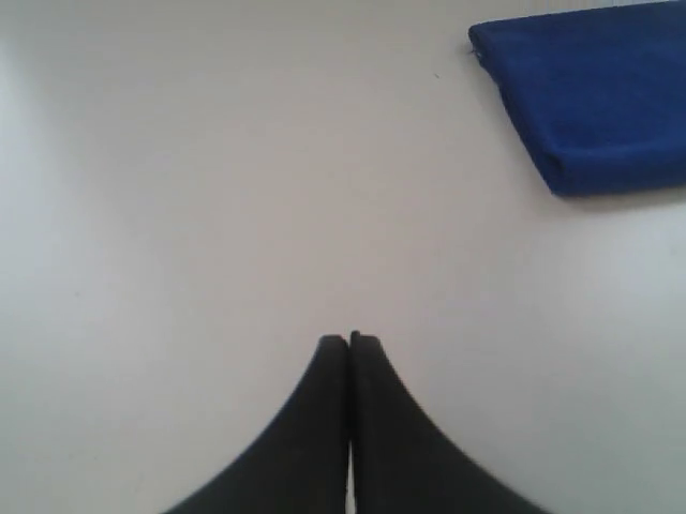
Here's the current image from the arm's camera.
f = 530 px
**Question:** how far is the spot at pixel <269, 278> from the spot at pixel <654, 304> in real life
Use a full sentence.
**Answer:** A straight line from the spot at pixel <654, 304> to the spot at pixel <269, 278> would be 0.185m long.

**Question:** how far away is the spot at pixel <493, 96> from the camera in this shot
Use a full sentence.
**Answer:** The z-distance from the camera to the spot at pixel <493, 96> is 0.370m.

**Question:** What is the distance between the camera and the spot at pixel <269, 278>? Use a full sentence.
**Answer:** Looking through the camera, the spot at pixel <269, 278> is about 0.270m away.

**Question:** As seen in the photo, which lies farther from the camera: the spot at pixel <474, 313> or the spot at pixel <612, 75>? Use a full sentence.
**Answer:** Given the spot at pixel <474, 313> and the spot at pixel <612, 75>, the farther one from the lens is the spot at pixel <612, 75>.

**Question:** If I'm looking through this camera, how far away is the spot at pixel <641, 110>? Use a full sentence.
**Answer:** The distance between the lens and the spot at pixel <641, 110> is 0.334m.

**Question:** Relative to the camera, is the spot at pixel <580, 456> nearer than the spot at pixel <654, 304>?
**Answer:** Yes.

**Question:** Not the pixel distance, the real one: how far is the spot at pixel <580, 456> from the spot at pixel <493, 96>? Use a full sentence.
**Answer:** In the real scene, the spot at pixel <580, 456> and the spot at pixel <493, 96> are separated by 0.245m, point to point.

